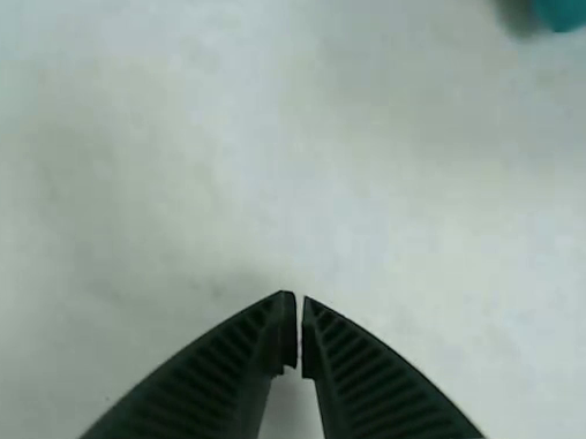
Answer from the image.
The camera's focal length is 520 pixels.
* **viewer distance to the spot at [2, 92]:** 7 inches
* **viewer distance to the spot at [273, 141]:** 6 inches
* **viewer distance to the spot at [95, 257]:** 6 inches
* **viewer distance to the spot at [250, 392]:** 4 inches
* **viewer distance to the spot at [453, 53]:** 6 inches
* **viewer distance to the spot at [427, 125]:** 6 inches
